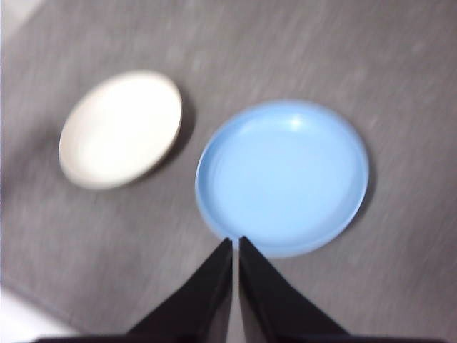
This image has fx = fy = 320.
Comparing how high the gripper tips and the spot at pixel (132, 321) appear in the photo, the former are higher.
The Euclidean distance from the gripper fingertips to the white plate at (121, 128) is 42.9 centimeters.
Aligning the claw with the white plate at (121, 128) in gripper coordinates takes 17.6 centimeters to the left and 4.8 centimeters down.
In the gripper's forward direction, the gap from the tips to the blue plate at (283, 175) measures 26.6 centimeters.
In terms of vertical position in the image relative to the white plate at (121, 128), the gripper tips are further down.
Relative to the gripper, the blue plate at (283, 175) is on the right.
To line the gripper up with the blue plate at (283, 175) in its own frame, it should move 6.0 centimeters to the right and 7.8 centimeters down.
